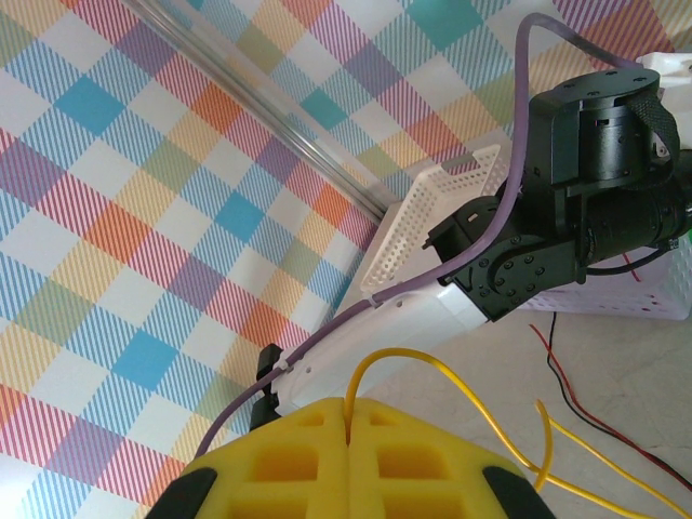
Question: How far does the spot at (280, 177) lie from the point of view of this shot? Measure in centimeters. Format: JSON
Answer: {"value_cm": 100.6}

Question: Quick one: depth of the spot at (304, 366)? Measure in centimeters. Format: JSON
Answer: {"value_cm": 36.0}

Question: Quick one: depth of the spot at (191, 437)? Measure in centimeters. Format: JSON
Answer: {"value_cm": 82.5}

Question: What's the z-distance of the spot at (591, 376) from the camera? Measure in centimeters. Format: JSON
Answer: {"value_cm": 45.8}

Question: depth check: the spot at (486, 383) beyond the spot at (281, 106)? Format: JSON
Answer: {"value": false}

